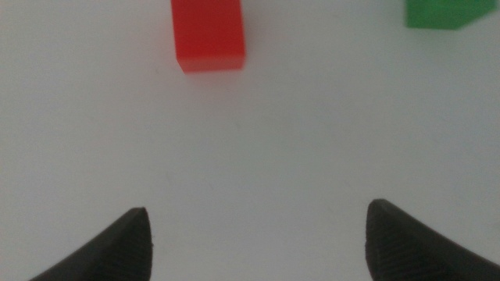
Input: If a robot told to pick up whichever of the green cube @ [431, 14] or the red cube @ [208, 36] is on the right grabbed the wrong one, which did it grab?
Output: the red cube
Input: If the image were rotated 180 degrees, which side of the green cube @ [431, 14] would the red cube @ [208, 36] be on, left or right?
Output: right
